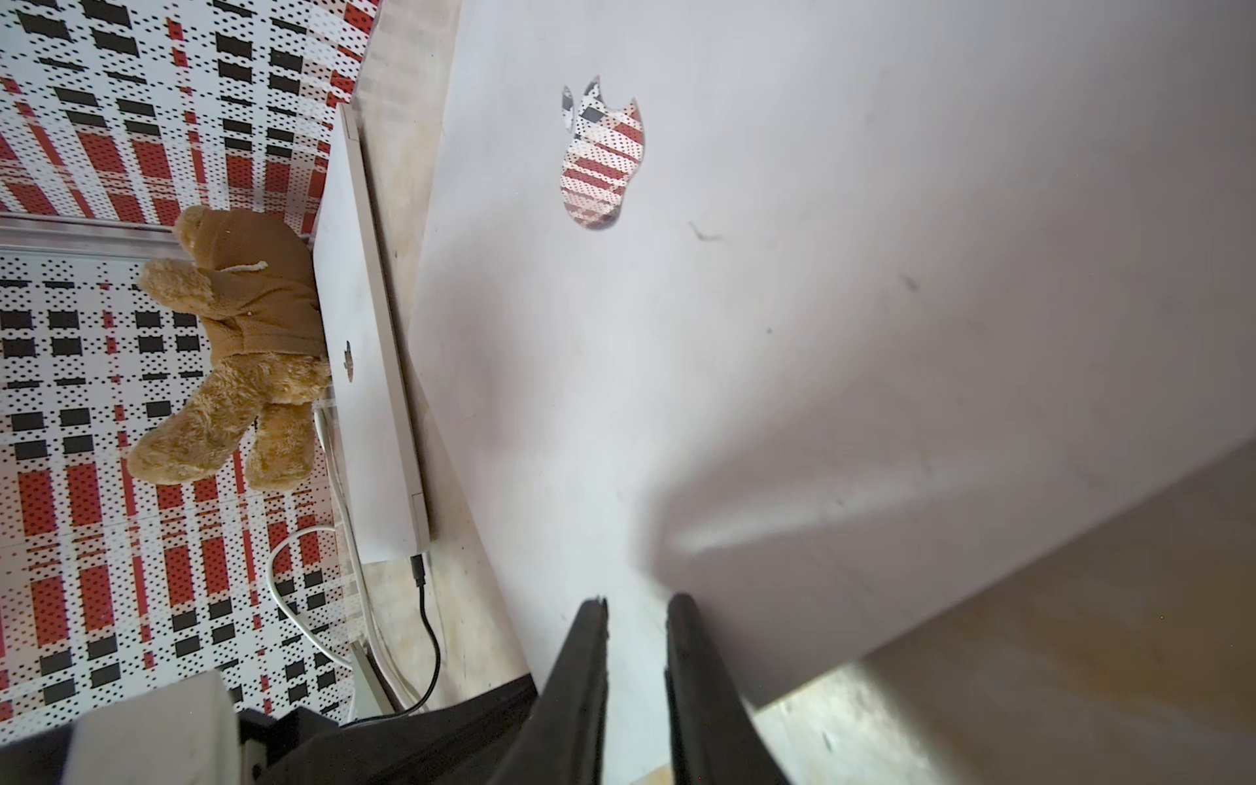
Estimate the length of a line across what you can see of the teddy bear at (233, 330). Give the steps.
Real size ≈ 27.3 cm
Edges: (226, 461), (241, 209)
Size in the image = √((241 - 226)² + (461 - 209)²) = 252 px
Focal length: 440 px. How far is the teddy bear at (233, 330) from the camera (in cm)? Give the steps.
Depth = focal length · real size / size in the image = 440 · 27.3 / 252 = 47.7 cm
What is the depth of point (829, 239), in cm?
6.8
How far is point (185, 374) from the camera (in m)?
0.607
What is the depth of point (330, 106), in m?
0.447
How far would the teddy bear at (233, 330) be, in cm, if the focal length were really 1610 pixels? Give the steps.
Depth = focal length · real size / size in the image = 1610 · 27.3 / 252 = 174.4 cm
